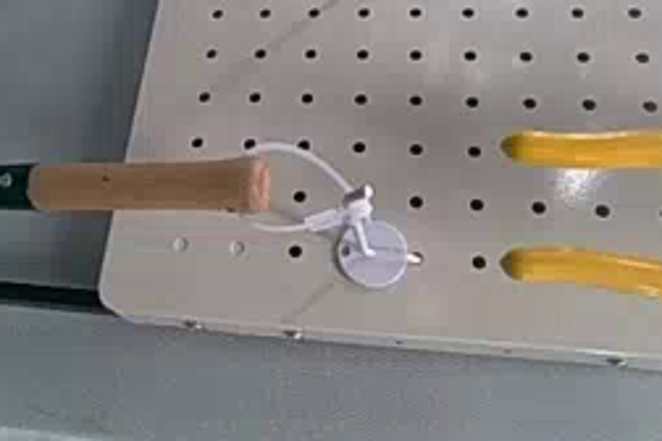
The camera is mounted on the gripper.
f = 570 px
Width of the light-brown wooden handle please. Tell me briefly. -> Around 1.6 cm across.
